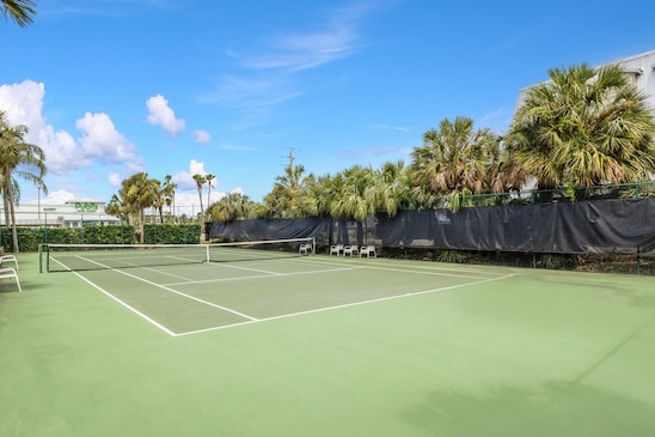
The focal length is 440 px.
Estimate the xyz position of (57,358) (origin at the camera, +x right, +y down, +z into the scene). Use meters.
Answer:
(-2.84, 1.48, 4.56)

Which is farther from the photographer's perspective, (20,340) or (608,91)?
(608,91)

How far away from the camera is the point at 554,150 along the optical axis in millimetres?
11953

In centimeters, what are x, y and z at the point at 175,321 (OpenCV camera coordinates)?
(-219, 148, 625)

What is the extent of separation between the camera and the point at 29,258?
66.6 ft

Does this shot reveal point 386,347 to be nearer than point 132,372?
No

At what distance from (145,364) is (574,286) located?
28.5 ft

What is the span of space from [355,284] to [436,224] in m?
6.61

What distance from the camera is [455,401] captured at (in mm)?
3379

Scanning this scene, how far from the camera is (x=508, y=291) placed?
886 cm

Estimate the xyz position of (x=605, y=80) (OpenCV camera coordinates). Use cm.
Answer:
(749, -370, 1189)

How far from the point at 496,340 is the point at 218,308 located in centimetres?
438

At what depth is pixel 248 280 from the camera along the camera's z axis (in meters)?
11.1

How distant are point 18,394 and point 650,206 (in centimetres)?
1265

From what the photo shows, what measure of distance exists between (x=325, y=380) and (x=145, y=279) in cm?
893

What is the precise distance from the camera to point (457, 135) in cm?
1579

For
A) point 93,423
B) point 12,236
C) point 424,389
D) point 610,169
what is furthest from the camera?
point 12,236

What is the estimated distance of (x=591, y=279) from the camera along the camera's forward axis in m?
10.4

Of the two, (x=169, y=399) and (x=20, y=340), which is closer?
(x=169, y=399)

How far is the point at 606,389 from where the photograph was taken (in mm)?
3597

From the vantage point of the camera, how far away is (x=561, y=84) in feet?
41.2

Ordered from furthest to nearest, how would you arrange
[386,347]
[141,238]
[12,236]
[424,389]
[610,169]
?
[141,238], [12,236], [610,169], [386,347], [424,389]

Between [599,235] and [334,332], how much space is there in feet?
30.4
